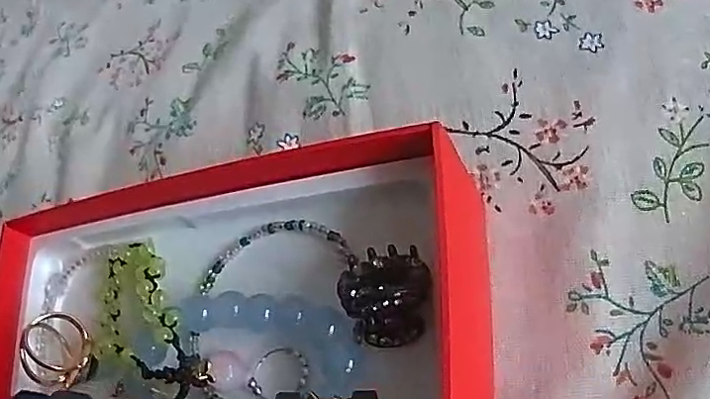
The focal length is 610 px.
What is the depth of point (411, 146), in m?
0.160
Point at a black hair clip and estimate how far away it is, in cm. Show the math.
Position in the image: (382, 296)
Edge pixels: (384, 255), (384, 348)
Span in pixels = 348 − 255 = 93 px
Physical span ≈ 2.4 cm
Distance = focal length × physical span / span in pixels = 610 × 2.4 / 93 = 15.7 cm
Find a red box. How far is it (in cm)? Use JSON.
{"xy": [371, 166], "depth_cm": 17.2}
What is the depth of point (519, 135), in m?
0.203
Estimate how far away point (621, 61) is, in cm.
19.4
